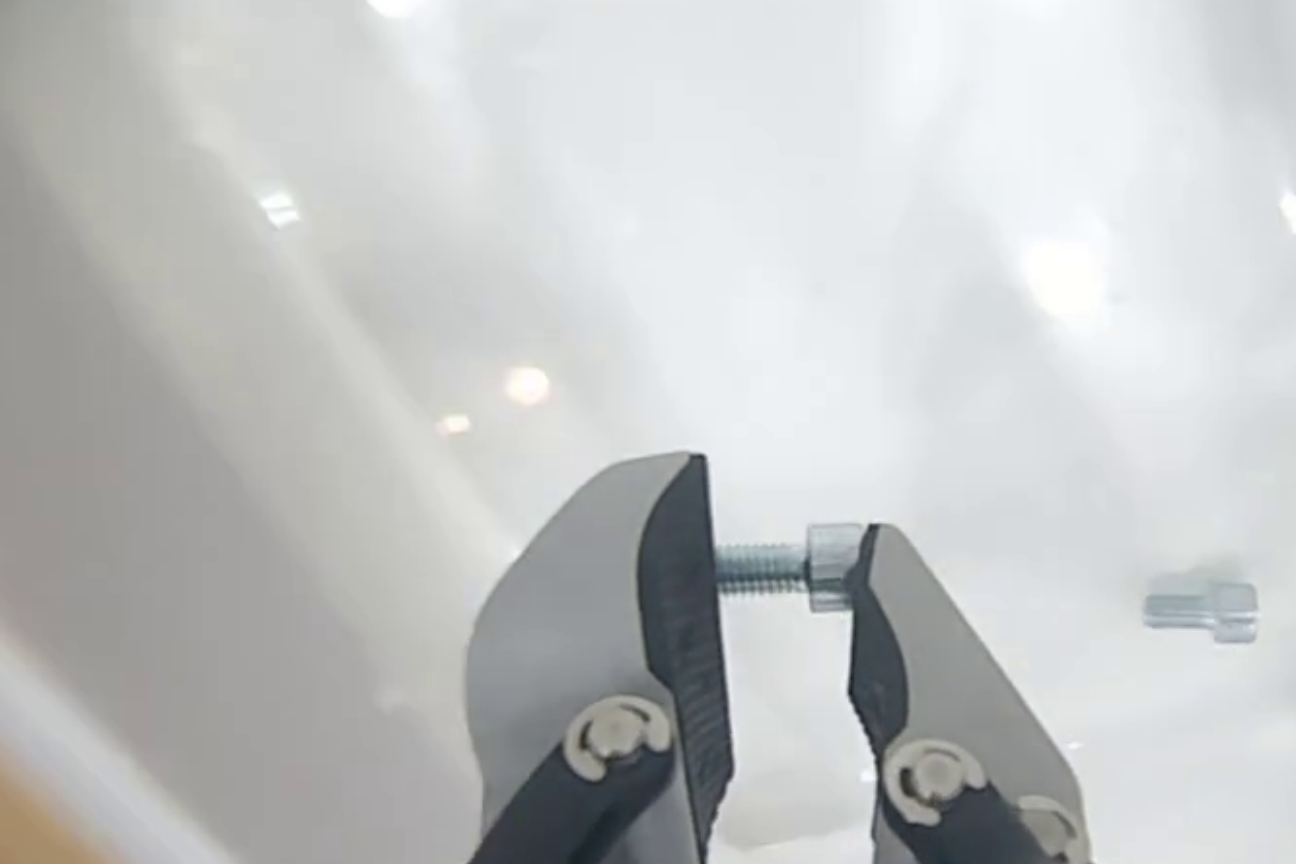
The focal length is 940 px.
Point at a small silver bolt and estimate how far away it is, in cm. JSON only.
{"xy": [1184, 600], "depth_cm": 19.1}
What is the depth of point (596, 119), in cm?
15.5
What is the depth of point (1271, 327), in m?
0.160
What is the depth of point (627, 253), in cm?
16.7
